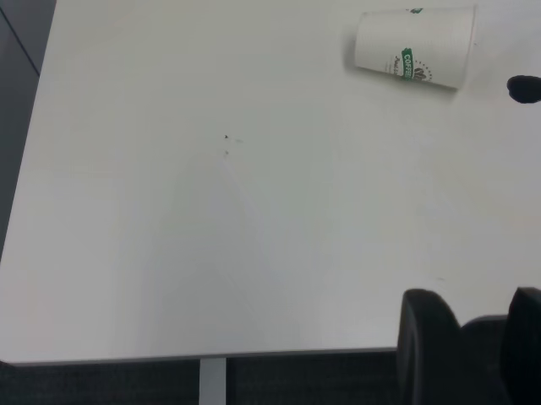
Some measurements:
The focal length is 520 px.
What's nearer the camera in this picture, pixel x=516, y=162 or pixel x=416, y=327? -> pixel x=416, y=327
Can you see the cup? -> Yes
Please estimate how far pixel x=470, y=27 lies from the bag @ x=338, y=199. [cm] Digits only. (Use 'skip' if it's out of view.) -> skip
